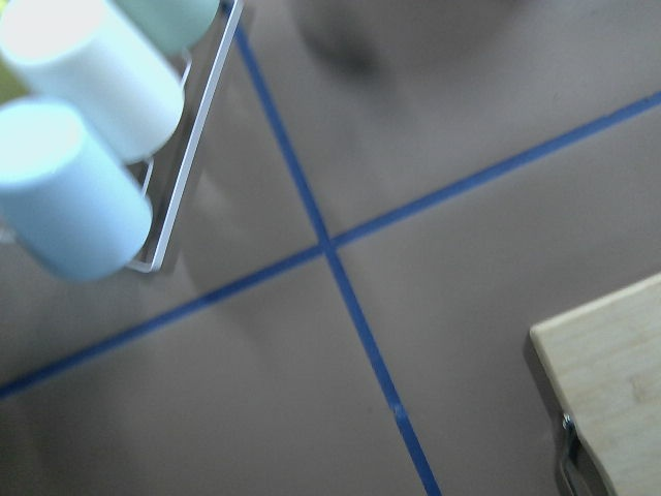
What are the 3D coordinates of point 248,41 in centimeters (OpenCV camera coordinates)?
(-6.8, -17.1, 39.3)

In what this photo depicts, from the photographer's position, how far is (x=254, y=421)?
371mm

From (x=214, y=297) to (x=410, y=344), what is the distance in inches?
6.21

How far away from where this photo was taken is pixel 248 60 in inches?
15.44

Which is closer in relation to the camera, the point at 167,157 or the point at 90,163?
the point at 90,163

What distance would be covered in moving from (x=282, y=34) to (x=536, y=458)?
1.247 feet

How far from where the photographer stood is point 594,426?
1.093 feet

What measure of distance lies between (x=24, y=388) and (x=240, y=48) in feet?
1.079

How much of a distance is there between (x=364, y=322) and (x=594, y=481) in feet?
0.657

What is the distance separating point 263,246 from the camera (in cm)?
38.1

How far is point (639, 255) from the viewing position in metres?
0.353

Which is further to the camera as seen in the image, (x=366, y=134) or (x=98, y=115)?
(x=366, y=134)

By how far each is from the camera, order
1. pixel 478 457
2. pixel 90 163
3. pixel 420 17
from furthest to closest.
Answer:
pixel 420 17, pixel 478 457, pixel 90 163

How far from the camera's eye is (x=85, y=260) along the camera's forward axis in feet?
0.920

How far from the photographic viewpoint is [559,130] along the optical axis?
1.198ft

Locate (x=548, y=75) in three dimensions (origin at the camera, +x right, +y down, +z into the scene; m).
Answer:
(0.167, -0.134, 0.368)

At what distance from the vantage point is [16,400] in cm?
39.0

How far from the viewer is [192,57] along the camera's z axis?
0.396 meters

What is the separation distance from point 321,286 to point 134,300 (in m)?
0.152

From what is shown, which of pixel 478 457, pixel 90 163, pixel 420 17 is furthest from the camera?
pixel 420 17

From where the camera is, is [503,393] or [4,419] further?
[4,419]

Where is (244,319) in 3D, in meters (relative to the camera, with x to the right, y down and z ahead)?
(-0.068, 0.054, 0.378)

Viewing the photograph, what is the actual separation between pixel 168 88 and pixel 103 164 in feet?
0.201
